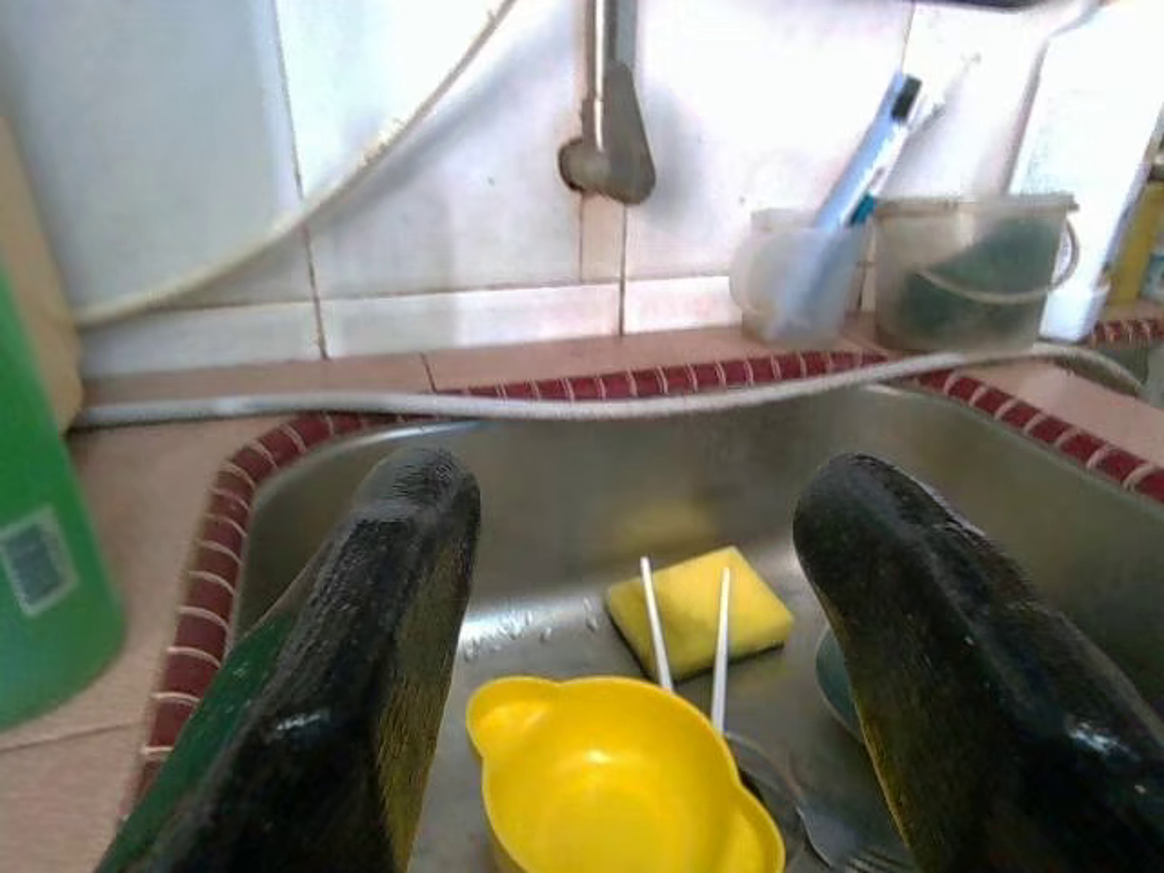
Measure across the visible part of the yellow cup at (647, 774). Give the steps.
Actual span ≈ 10.6 cm
Opposite edges: (482, 774), (737, 774)
Apparent span = 737 − 482 = 255 px
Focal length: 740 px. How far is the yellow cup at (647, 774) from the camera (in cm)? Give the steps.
Distance from the camera = focal length × actual span ÷ apparent span = 740 × 10.6 ÷ 255 = 30.8 cm
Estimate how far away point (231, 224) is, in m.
0.390
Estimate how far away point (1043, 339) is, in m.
0.509
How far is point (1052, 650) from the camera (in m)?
0.062
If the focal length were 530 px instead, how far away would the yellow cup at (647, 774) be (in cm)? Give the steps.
Distance from the camera = focal length × actual span ÷ apparent span = 530 × 10.6 ÷ 255 = 22.0 cm
